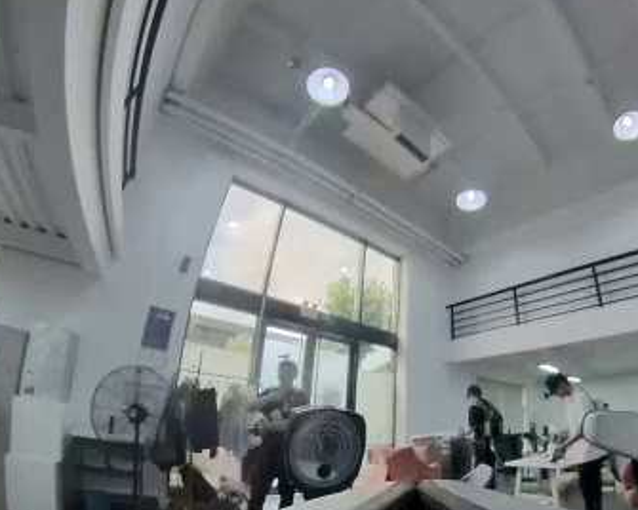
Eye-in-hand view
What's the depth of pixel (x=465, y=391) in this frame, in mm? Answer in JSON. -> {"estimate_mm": 4934}
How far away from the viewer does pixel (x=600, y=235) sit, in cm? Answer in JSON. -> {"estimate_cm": 337.9}
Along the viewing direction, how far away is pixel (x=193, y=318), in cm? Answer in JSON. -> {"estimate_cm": 358.3}
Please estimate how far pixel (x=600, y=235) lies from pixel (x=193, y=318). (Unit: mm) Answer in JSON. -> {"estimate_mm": 6173}
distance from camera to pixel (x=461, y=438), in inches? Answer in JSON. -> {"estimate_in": 131.7}
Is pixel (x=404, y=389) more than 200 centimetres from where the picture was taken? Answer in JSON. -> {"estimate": true}
